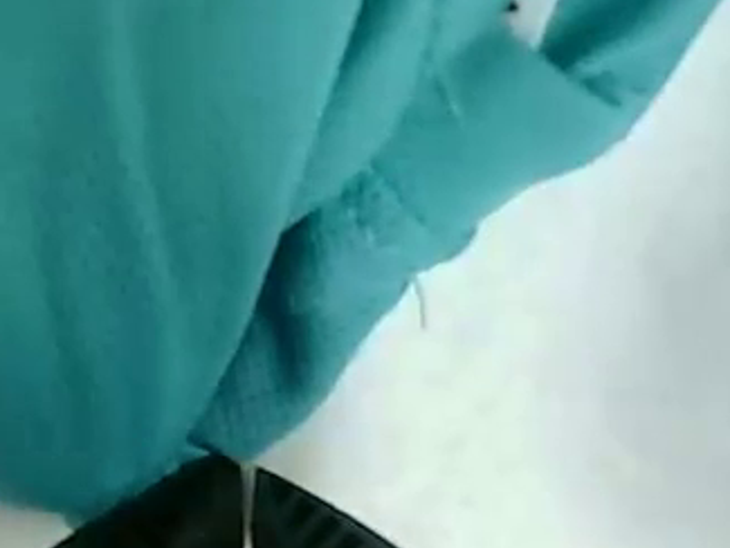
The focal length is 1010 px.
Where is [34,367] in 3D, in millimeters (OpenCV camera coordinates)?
(-37, 10, 110)

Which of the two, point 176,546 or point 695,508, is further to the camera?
point 695,508

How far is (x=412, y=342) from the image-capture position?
0.118 m

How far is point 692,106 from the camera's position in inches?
4.70

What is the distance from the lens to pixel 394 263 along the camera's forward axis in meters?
0.113

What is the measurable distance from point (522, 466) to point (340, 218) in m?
0.038

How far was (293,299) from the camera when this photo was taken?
11.2 cm

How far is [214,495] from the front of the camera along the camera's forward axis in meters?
0.114

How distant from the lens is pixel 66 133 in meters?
0.107

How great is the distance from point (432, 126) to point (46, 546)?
0.214 ft

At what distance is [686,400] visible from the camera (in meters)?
0.125

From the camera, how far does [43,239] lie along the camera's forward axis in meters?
0.109

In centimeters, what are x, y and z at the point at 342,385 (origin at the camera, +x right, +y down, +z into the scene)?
(-0.3, 1.3, 11.7)

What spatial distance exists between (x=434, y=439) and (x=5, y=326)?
0.167ft

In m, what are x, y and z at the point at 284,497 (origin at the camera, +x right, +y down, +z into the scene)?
(-0.009, 0.026, 0.115)

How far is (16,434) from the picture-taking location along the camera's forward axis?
0.111 m

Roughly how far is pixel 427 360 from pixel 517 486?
0.020m
